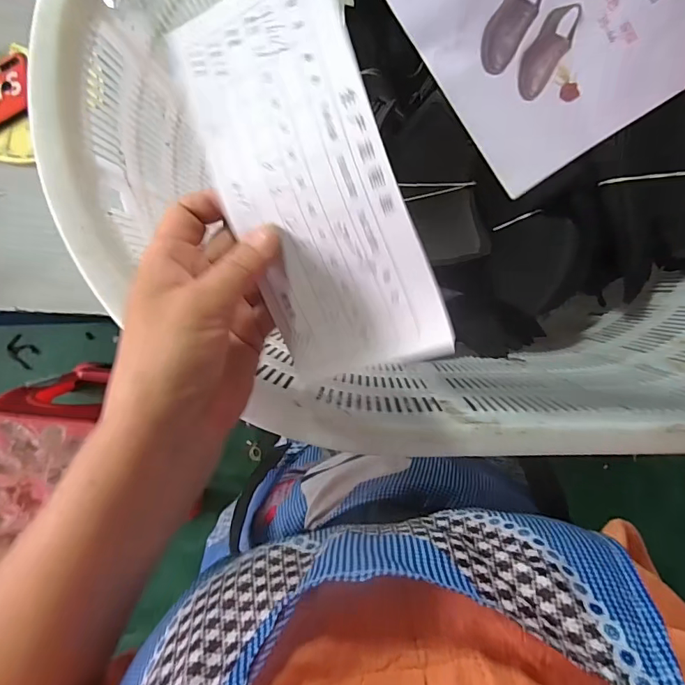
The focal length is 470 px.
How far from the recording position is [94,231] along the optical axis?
28.8cm

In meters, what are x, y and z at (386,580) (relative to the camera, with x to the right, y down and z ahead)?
(0.018, 0.096, 0.200)

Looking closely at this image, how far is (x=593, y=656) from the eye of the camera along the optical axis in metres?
0.181

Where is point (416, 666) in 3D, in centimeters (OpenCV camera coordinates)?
(2.9, 12.4, 19.2)

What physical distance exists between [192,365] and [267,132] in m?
0.123

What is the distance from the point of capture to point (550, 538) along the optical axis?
0.232 meters

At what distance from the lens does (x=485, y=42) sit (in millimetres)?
206

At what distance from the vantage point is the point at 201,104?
0.801 feet

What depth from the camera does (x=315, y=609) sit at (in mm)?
201

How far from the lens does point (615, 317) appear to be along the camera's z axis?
21.31 inches

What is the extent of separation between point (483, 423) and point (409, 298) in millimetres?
112

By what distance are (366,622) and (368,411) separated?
0.135 meters

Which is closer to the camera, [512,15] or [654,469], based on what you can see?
[512,15]

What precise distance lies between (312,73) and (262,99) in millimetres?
30

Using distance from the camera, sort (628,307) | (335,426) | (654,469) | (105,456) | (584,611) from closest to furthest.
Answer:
(584,611)
(105,456)
(335,426)
(628,307)
(654,469)

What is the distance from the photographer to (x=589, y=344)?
50.5 cm

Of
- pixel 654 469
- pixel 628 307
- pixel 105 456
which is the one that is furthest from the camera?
pixel 654 469

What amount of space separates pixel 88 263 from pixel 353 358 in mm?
175

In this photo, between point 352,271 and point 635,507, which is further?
point 635,507

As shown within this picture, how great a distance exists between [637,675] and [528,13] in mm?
269

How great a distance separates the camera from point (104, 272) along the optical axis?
29.1 centimetres

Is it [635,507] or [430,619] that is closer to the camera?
[430,619]

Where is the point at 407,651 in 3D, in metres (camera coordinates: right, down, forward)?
(0.026, 0.121, 0.195)
